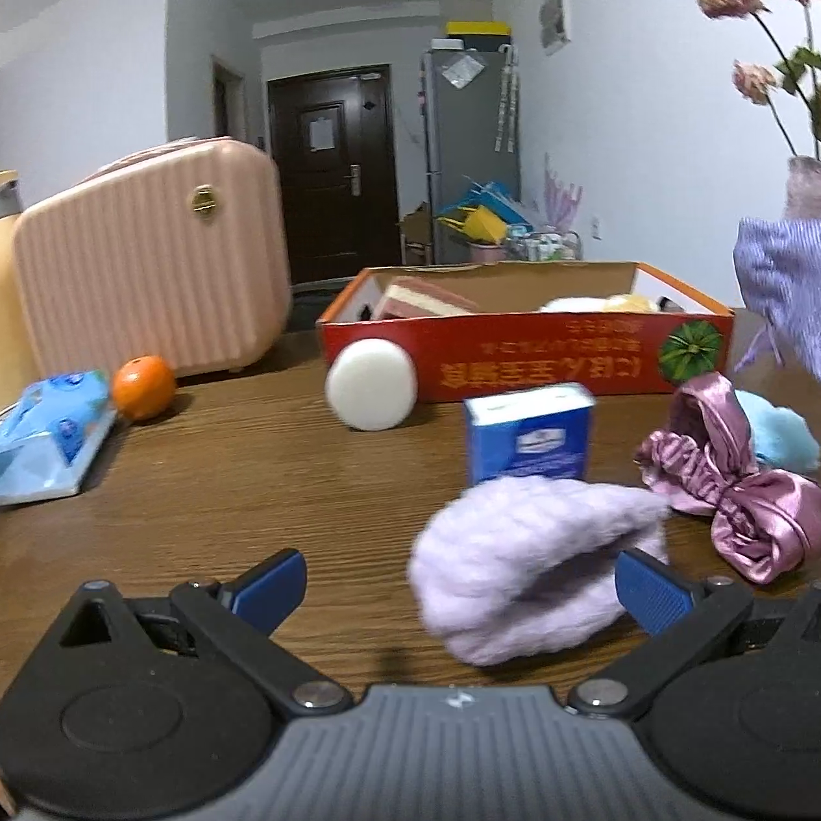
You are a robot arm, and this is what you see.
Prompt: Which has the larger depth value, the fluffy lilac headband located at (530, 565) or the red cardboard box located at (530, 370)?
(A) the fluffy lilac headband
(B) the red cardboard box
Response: (B)

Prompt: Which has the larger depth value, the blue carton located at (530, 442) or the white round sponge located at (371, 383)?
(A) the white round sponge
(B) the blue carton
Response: (A)

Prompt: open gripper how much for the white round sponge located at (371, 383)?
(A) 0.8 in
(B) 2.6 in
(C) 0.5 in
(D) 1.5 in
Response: (B)

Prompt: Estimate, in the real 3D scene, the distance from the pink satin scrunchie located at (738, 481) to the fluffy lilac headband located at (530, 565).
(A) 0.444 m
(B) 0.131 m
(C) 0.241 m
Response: (B)

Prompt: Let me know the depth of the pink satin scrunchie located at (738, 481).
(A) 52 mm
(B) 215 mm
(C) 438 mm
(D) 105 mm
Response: (B)

